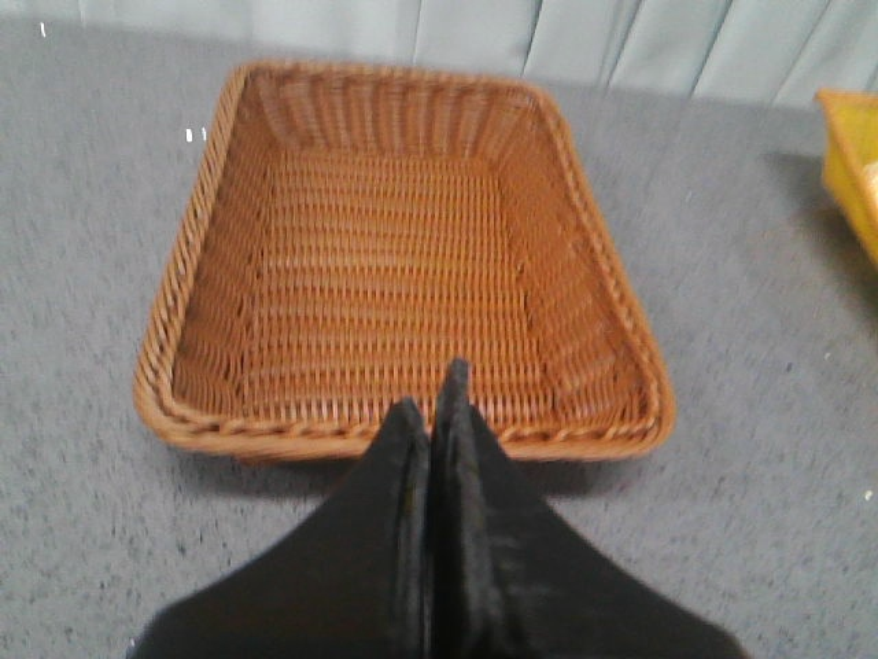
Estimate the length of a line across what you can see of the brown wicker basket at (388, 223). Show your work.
Physical span ~ 24.1 cm
Edges: (170, 261), (617, 260)
Span in the image = sqrt((617 - 170)**2 + (261 - 260)**2) = 447 px
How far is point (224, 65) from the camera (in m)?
0.618
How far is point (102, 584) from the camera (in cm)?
28.8
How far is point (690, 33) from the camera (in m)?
0.686
